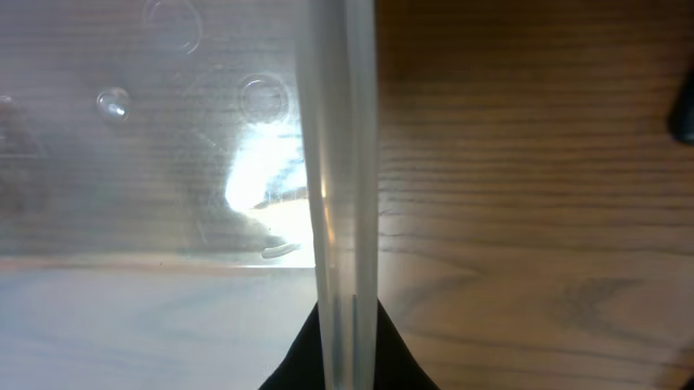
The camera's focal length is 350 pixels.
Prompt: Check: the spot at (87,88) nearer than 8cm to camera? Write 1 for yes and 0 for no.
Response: 0

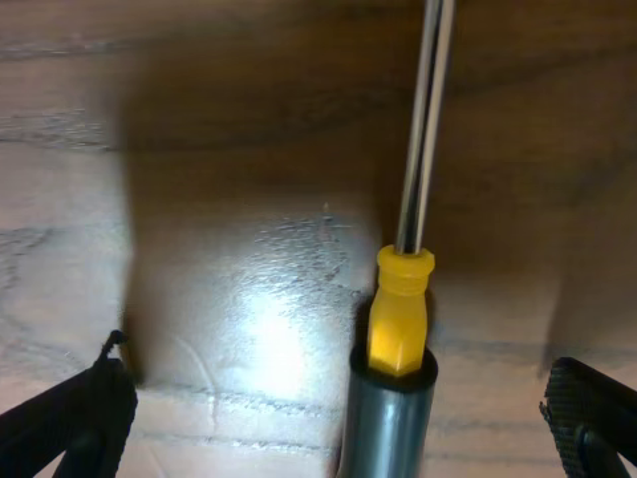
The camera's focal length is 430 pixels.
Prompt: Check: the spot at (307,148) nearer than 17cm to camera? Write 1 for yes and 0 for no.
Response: 1

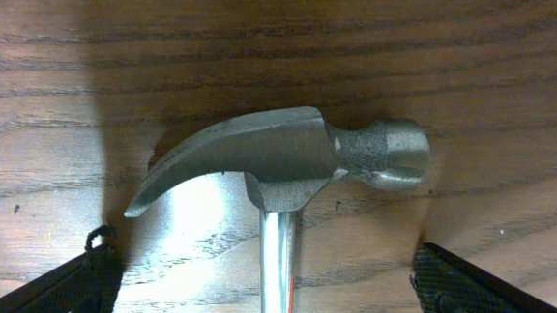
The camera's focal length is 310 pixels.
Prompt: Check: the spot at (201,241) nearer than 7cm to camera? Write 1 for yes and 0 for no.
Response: 0

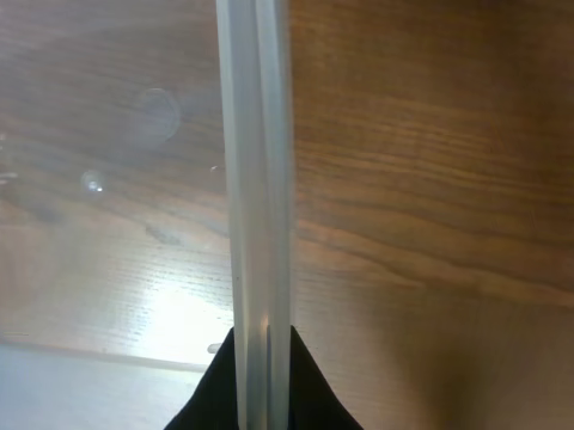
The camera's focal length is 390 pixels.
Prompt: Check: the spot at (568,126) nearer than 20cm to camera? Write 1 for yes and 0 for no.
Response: 0

